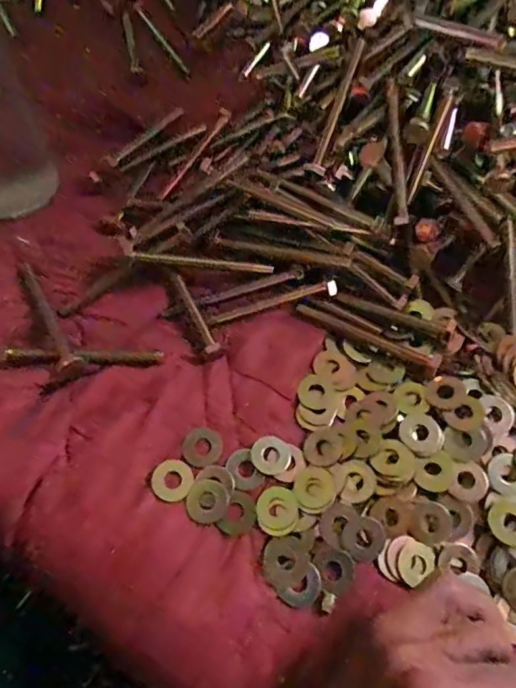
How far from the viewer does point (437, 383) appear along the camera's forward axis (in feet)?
1.057

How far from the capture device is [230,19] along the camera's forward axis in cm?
47.0

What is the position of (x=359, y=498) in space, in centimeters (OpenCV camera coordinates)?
(6.0, 9.2, 29.3)

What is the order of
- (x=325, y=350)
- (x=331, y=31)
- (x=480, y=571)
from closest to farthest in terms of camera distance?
1. (x=480, y=571)
2. (x=325, y=350)
3. (x=331, y=31)

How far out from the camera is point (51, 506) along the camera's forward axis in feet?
0.941

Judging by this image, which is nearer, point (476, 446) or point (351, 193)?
point (476, 446)

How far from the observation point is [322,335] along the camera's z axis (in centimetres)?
34.9

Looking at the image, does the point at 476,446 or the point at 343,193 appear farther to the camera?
the point at 343,193

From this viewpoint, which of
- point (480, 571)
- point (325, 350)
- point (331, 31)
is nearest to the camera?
point (480, 571)

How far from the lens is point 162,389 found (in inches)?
12.34

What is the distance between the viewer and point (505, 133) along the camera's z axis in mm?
315

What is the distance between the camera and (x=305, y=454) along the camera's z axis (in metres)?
0.307

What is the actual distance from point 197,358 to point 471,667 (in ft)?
0.714

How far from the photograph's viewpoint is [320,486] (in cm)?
29.6

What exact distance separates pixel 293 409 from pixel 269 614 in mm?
118

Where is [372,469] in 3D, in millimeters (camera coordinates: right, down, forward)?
(69, 76, 298)

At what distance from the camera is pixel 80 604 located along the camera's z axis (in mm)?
270

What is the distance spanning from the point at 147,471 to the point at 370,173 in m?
0.263

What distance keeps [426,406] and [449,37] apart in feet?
0.864

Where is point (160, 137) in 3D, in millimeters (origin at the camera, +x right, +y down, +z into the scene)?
(-80, -169, 404)

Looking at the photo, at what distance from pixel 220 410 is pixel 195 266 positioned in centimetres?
10.2

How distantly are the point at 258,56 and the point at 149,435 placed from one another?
0.356m

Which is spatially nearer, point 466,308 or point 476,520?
point 476,520
